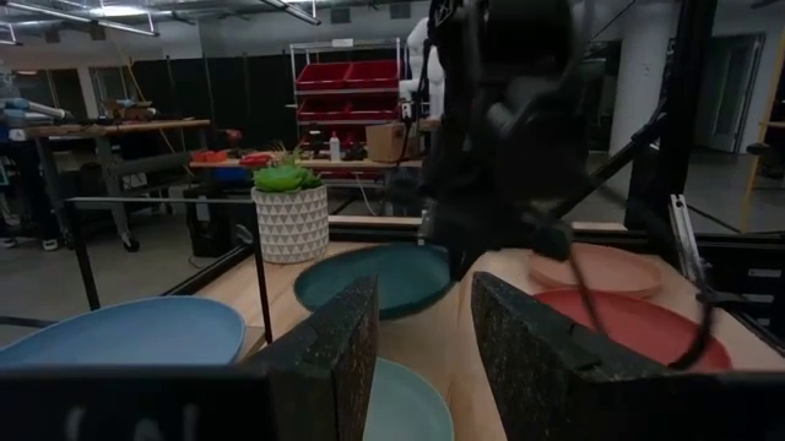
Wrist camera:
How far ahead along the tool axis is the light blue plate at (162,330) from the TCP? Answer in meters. 0.221 m.
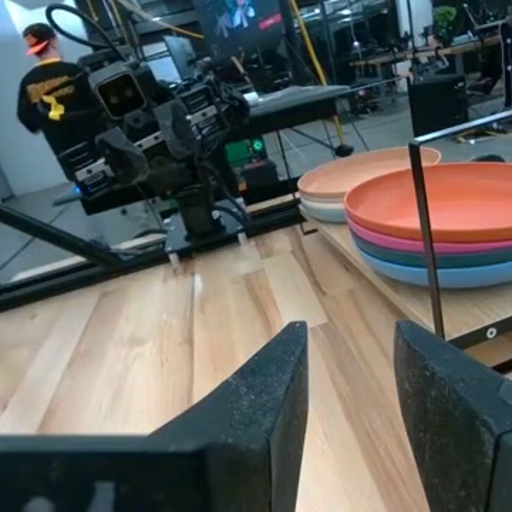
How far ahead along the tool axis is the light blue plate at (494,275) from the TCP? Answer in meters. 0.206 m.
